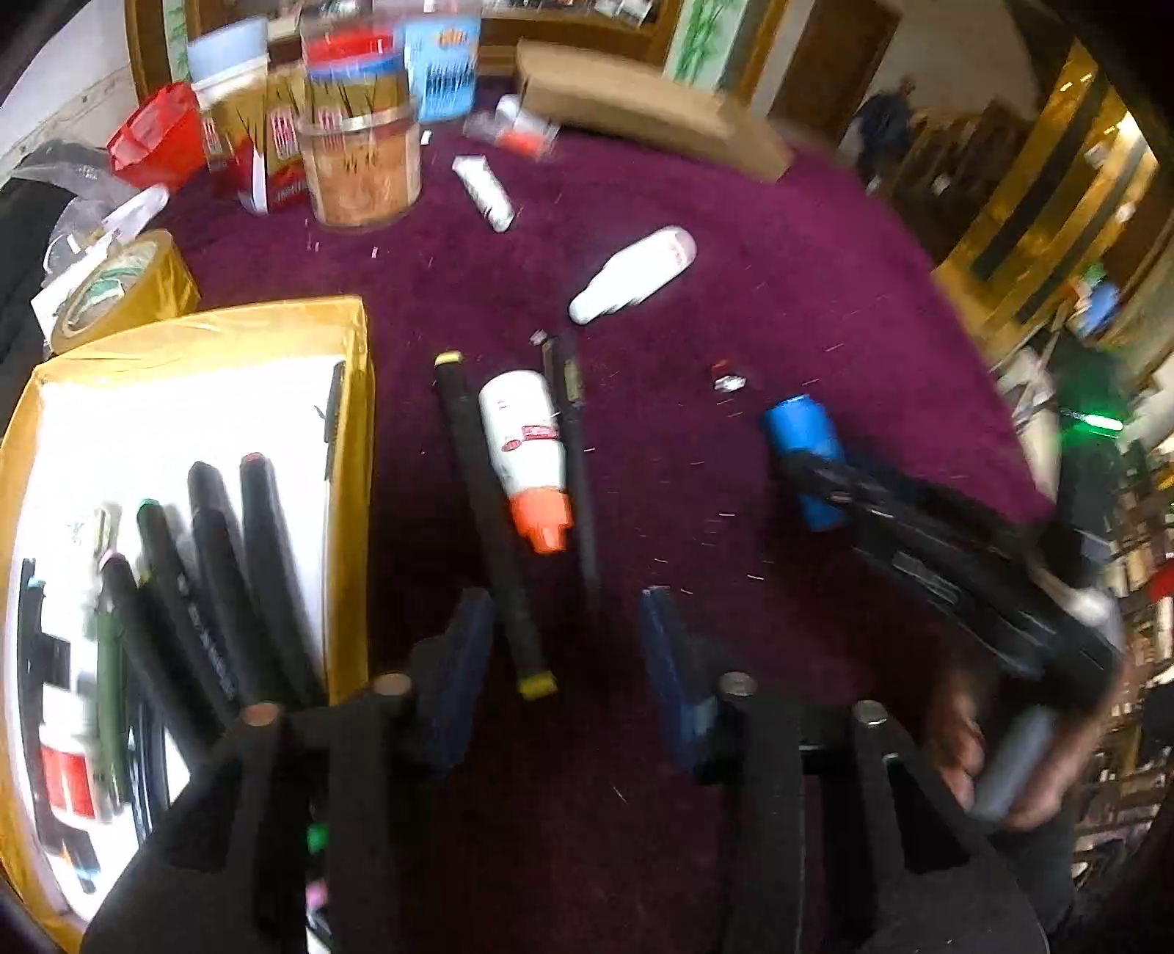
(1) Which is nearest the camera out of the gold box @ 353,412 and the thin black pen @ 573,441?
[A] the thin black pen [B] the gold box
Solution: B
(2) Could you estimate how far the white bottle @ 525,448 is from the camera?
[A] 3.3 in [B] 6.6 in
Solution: B
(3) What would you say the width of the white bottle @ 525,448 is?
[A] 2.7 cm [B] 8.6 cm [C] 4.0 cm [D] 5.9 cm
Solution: A
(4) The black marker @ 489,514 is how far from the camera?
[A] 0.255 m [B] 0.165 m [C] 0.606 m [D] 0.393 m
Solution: B
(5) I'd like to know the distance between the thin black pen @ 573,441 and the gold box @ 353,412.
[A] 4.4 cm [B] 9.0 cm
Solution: B
